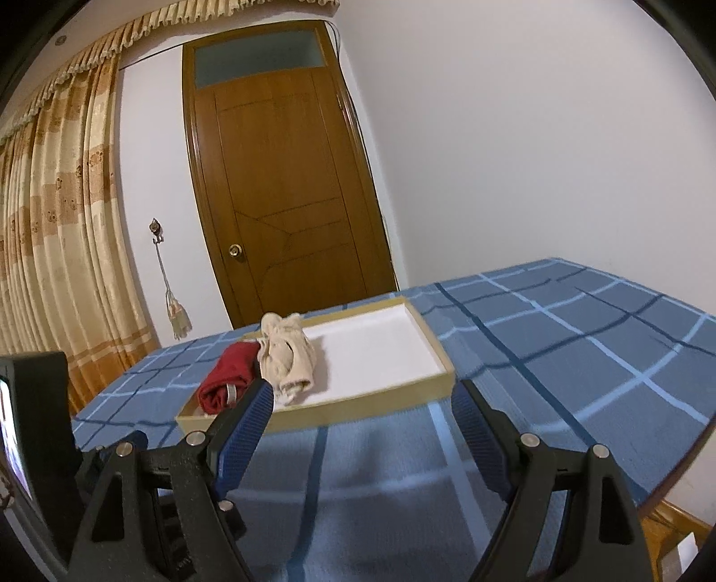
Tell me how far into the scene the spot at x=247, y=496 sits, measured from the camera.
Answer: About 16.6 cm from the camera.
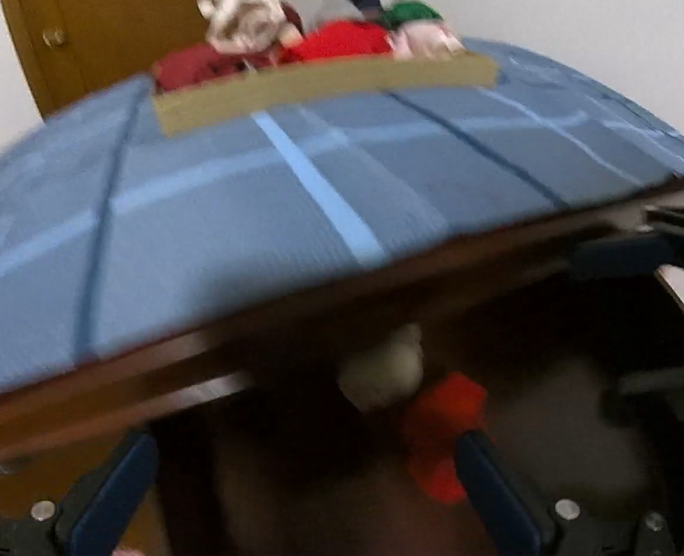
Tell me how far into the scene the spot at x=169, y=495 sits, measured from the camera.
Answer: About 14.2 cm from the camera.
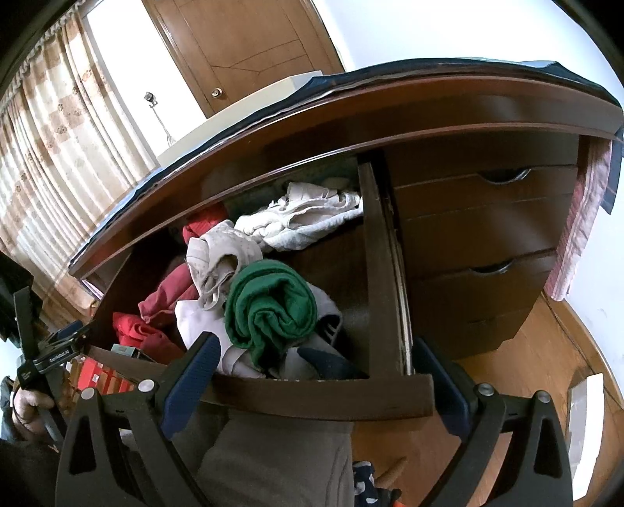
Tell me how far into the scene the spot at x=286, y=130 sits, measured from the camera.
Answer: About 19.3 cm from the camera.
